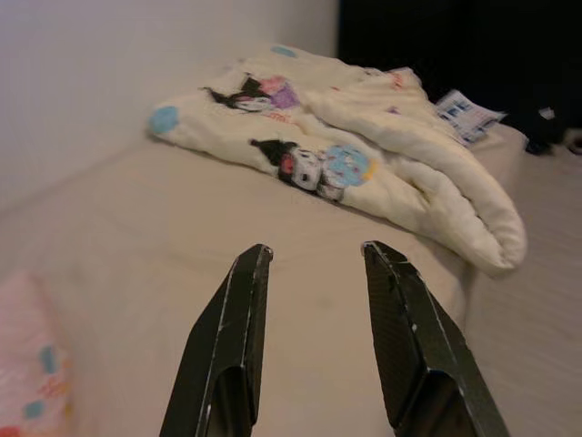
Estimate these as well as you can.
**Question:** Estimate the distance from the camera to the spot at 526,374.
A. 1.88 meters
B. 3.99 meters
C. 0.89 meters
**Answer:** C

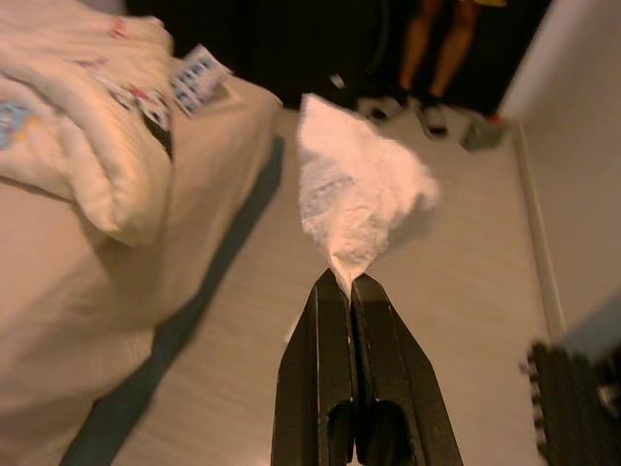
**Question:** Estimate the distance from the camera to the spot at 531,422.
A. 0.89 meters
B. 1.67 meters
C. 0.47 meters
D. 0.25 meters
**Answer:** A

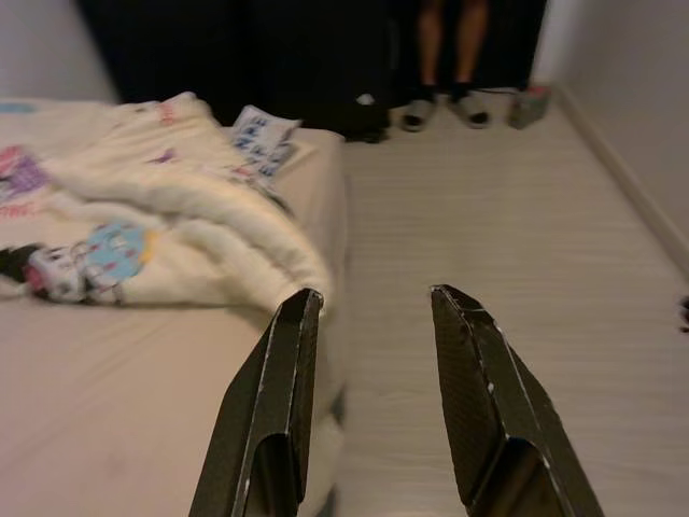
**Question:** Estimate the distance from the camera to the spot at 289,492.
A. 0.15 meters
B. 0.07 meters
C. 0.04 meters
D. 0.30 meters
**Answer:** B

